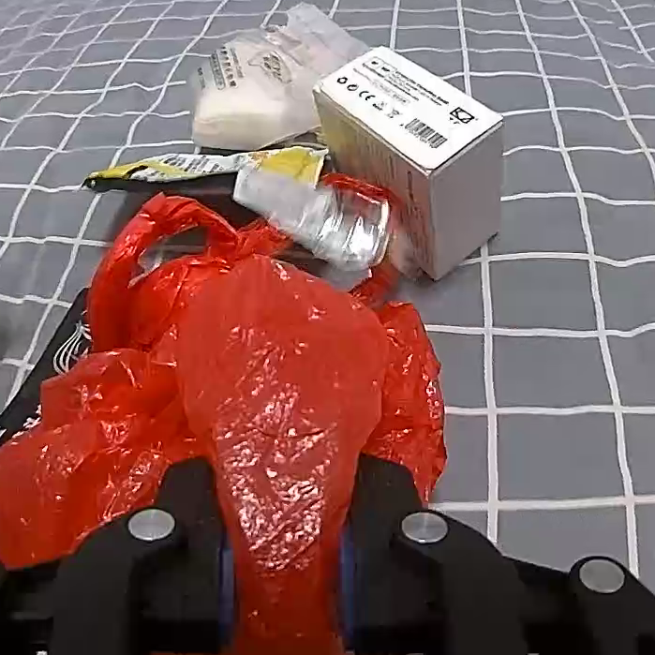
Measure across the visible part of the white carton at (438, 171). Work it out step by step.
Actual size ≈ 9.5 cm
Edge pixels: (361, 54), (486, 244)
Size in pixels = √((486 - 361)² + (244 - 54)²) = 227 px
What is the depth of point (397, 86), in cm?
21.3
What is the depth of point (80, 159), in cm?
32.3
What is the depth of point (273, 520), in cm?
8.2
